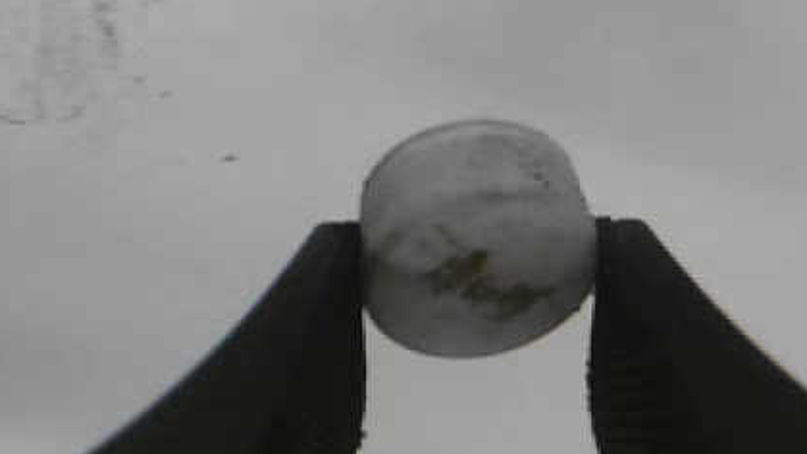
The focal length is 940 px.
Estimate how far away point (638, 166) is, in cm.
34.5
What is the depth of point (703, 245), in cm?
36.6
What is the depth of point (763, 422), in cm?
7.6
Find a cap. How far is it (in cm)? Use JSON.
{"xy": [478, 237], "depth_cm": 11.2}
